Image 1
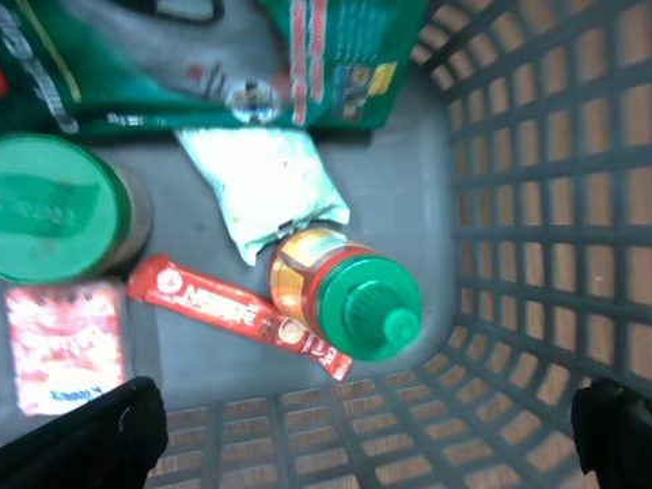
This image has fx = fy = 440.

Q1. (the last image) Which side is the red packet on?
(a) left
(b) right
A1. a

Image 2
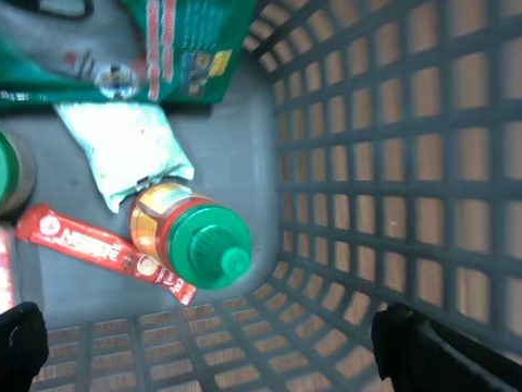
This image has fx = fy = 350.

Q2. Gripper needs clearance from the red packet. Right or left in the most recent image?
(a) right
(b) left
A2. a

